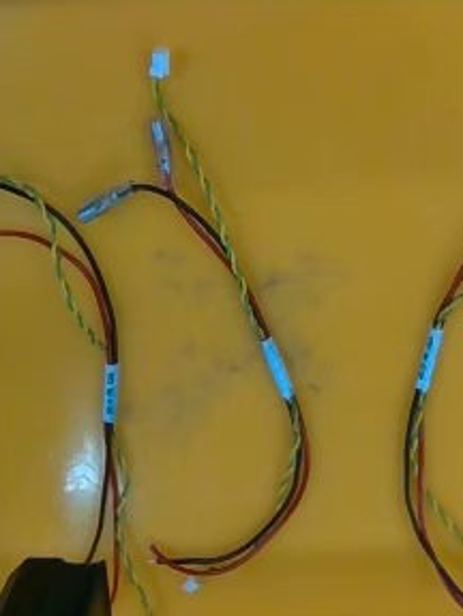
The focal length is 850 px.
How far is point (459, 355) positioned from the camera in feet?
0.959

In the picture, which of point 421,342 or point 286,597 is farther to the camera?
point 286,597

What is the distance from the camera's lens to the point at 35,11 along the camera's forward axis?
255 millimetres

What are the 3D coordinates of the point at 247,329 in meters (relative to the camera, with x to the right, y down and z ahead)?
(0.006, 0.007, 0.297)

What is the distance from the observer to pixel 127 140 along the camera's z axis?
27.1 centimetres

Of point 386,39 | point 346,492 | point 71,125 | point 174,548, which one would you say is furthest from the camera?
point 174,548

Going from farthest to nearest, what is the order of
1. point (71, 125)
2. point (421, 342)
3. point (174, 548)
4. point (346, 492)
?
point (174, 548), point (346, 492), point (421, 342), point (71, 125)

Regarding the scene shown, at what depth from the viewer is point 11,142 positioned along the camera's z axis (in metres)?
0.276

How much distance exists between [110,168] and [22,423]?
0.107 m

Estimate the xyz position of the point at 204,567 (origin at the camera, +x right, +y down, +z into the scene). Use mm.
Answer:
(-10, 98, 347)

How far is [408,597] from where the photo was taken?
1.127ft

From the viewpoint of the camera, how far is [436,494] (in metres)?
0.320

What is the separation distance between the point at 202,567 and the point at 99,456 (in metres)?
0.061

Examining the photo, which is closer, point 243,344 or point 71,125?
point 71,125

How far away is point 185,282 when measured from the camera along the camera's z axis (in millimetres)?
292

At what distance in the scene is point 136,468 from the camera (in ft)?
1.084

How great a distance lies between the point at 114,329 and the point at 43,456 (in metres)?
0.062

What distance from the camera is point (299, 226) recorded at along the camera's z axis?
0.910 feet

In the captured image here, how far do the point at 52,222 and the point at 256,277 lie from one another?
0.231ft

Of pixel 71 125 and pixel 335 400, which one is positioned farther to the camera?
pixel 335 400

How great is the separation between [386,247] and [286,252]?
0.109 feet

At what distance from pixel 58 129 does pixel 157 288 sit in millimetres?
63

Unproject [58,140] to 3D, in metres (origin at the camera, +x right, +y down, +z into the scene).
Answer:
(-0.056, -0.054, 0.274)
